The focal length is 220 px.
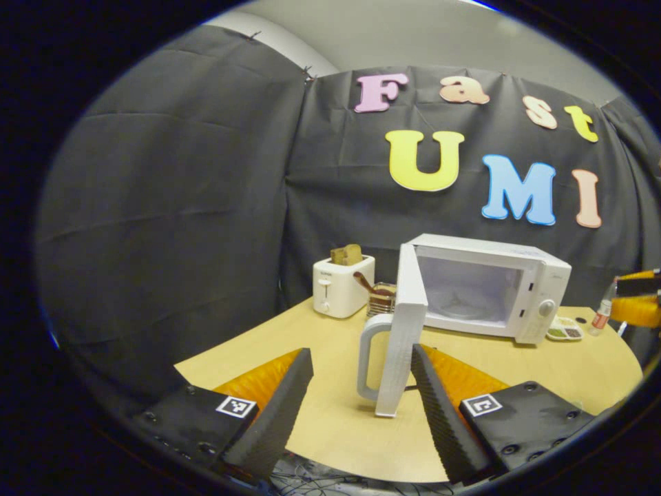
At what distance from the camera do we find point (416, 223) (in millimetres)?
891

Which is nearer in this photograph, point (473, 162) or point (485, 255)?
point (485, 255)

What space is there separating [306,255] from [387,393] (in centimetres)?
88.7

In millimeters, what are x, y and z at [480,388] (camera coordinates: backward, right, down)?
(-65, 68, 77)

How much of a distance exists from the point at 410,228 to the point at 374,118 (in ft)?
2.162

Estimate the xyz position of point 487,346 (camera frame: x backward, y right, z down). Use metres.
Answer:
(-0.412, 0.402, 0.296)

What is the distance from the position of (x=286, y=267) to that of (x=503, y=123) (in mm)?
1370

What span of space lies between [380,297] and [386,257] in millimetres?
388

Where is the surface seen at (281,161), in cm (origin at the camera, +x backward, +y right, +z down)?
(-97.9, -25.1, -47.3)

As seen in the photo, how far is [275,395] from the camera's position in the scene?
8.1 cm

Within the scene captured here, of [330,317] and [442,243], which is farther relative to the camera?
[330,317]

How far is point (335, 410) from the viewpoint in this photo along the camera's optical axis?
28.3cm

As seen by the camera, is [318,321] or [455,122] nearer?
[318,321]

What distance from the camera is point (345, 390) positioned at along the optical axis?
33.9 centimetres

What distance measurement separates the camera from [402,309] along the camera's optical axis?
0.618 feet

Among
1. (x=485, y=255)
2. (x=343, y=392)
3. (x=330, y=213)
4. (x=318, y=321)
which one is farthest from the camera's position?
(x=330, y=213)

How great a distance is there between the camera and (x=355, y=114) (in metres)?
0.938

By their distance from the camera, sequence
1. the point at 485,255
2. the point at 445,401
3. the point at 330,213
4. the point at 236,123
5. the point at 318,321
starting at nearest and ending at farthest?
the point at 445,401 < the point at 485,255 < the point at 318,321 < the point at 236,123 < the point at 330,213

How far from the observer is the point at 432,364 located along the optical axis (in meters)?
0.103

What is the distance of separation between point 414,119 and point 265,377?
3.771 ft

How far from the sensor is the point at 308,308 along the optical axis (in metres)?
0.717

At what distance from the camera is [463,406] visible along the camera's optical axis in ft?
0.172

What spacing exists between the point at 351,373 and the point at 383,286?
341mm
